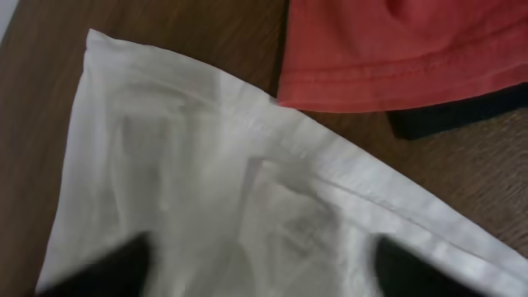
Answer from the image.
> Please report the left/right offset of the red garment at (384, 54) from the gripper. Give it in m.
Right 0.050 metres.
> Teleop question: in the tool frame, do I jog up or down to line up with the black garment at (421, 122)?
Up.
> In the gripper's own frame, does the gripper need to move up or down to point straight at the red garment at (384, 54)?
Up.
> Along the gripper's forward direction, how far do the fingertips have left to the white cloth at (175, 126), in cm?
About 8.0 centimetres.
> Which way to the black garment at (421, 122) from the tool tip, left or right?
Right.
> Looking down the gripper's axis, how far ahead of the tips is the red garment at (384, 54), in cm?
About 4.5 centimetres.
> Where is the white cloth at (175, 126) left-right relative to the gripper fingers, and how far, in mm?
Left 53 millimetres.
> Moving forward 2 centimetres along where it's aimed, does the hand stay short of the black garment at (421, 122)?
Yes.
